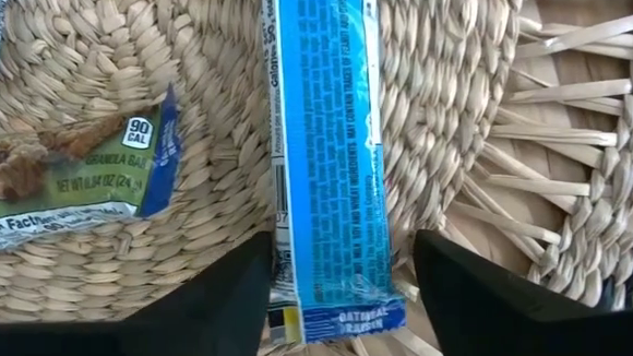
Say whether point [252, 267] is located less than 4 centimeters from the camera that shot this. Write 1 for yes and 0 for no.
0
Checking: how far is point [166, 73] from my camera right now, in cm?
11.7 centimeters.
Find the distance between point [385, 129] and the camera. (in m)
0.110 meters.
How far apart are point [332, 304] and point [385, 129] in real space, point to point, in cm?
5.4 centimeters.
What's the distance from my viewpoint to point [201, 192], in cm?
11.6 centimeters.
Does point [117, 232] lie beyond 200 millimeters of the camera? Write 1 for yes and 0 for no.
0
